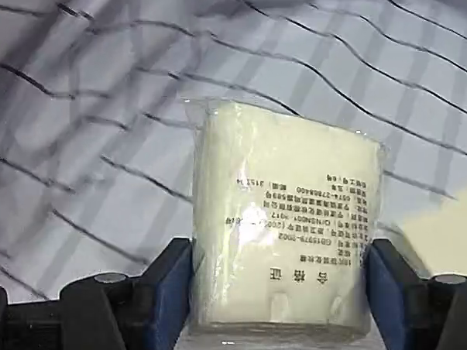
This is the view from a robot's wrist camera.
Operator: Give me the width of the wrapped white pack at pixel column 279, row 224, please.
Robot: 1.8 inches
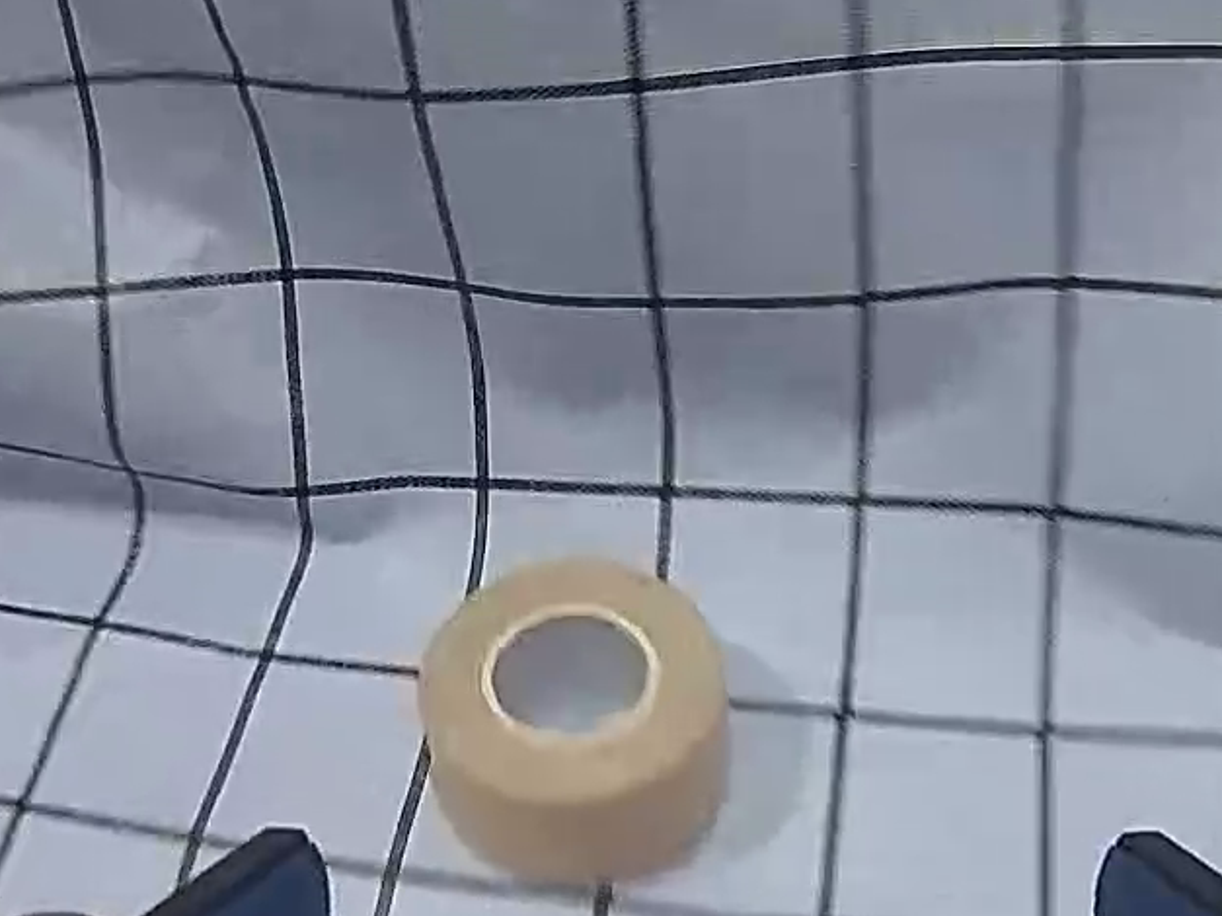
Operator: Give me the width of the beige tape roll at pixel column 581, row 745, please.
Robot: 1.7 inches
